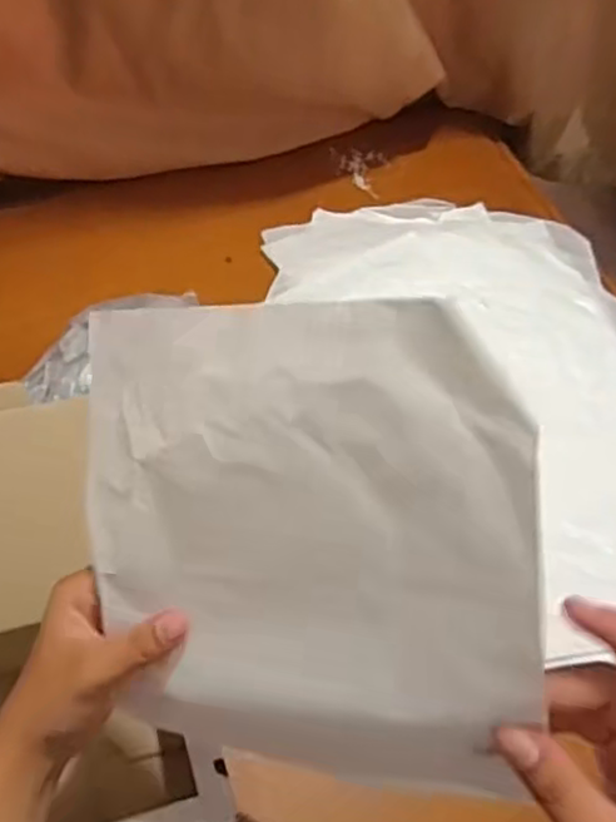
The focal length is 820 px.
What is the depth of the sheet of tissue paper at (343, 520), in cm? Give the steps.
Edges: (359, 300), (359, 781)
Actual size ~ 19.6 cm
Size in the image = 781 - 300 = 481 px
Distance from the camera = focal length * actual size / size in the image = 820 * 19.6 / 481 = 33.4 cm
